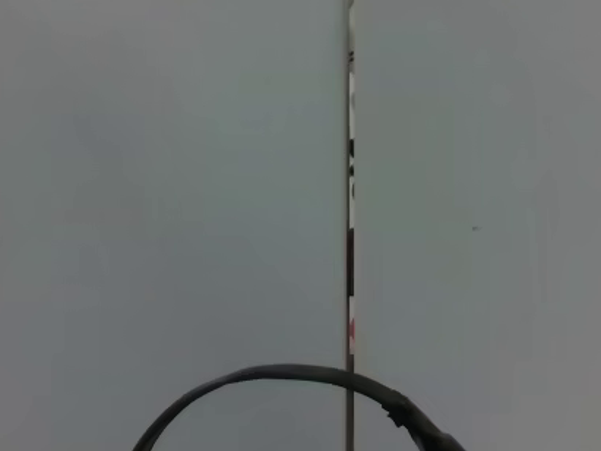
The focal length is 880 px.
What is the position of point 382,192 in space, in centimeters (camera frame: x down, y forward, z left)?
(-2.0, 53.9, -5.0)

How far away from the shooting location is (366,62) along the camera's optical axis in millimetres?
544

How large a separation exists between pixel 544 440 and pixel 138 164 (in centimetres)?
29.7

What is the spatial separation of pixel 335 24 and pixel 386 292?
0.555 ft

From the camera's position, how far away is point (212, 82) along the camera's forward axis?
557 millimetres

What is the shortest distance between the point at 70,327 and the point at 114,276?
42mm

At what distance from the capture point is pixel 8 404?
569mm

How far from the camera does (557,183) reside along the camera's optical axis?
0.524 metres

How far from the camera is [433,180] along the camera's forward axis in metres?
0.535

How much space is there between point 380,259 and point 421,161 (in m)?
0.065

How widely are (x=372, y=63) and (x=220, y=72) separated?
9.6 cm

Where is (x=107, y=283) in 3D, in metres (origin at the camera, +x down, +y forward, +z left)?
(0.036, 0.562, 0.120)

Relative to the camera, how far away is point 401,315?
0.534 meters

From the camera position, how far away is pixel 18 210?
0.573 metres

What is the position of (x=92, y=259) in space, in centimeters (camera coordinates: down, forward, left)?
(2.1, 56.4, 13.0)

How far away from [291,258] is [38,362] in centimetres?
17.1

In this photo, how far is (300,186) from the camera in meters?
0.546

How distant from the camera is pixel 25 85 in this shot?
57.5 centimetres
